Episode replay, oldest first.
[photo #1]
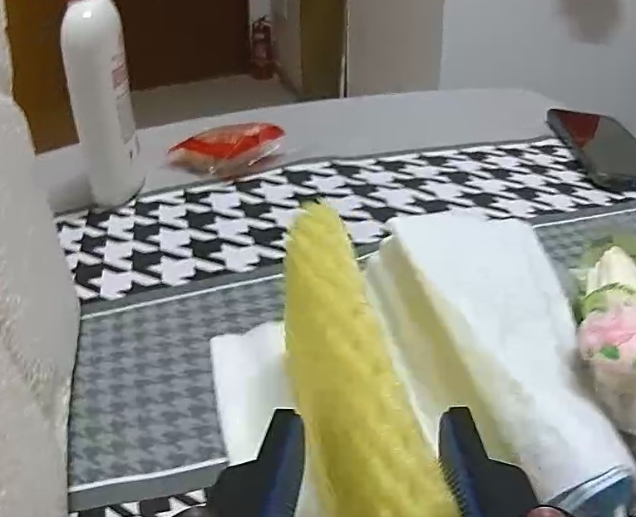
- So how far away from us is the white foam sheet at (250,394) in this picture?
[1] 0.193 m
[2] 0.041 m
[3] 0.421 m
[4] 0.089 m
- [1] 0.193 m
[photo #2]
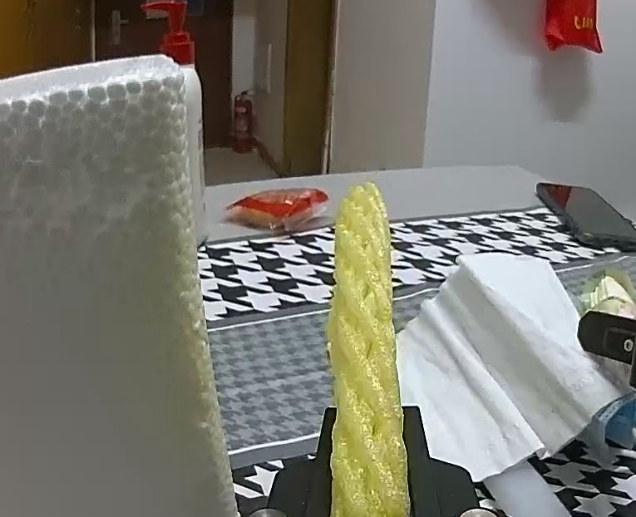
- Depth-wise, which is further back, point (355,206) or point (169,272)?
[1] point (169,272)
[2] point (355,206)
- [2] point (355,206)
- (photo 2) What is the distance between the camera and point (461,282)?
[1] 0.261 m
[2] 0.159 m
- [1] 0.261 m
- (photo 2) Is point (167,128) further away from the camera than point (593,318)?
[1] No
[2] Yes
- [1] No
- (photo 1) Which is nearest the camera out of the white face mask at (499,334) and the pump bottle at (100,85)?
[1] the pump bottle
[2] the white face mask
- [2] the white face mask
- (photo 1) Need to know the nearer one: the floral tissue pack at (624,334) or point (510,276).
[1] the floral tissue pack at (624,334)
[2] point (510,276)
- [1] the floral tissue pack at (624,334)
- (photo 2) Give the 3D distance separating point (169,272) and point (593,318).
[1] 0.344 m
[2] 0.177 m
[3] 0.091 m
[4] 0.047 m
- [2] 0.177 m
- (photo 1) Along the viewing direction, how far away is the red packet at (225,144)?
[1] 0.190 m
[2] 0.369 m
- [2] 0.369 m
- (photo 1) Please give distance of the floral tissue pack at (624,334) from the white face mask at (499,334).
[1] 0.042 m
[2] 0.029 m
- [1] 0.042 m
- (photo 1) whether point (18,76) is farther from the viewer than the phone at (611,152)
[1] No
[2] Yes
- [2] Yes
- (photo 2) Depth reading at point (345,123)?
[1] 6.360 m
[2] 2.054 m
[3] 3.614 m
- [2] 2.054 m
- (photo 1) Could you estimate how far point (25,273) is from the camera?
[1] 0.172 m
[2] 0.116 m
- [1] 0.172 m
